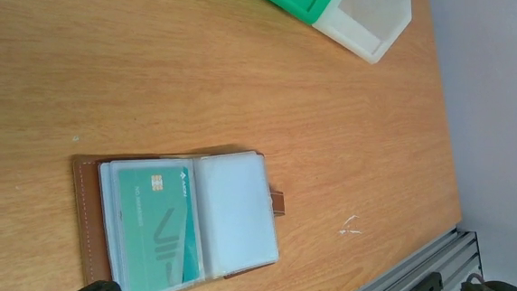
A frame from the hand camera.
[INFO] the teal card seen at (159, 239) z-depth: 24.8 centimeters.
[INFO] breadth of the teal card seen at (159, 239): 5.2 centimeters.
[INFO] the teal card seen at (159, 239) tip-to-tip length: 8.7 centimeters.
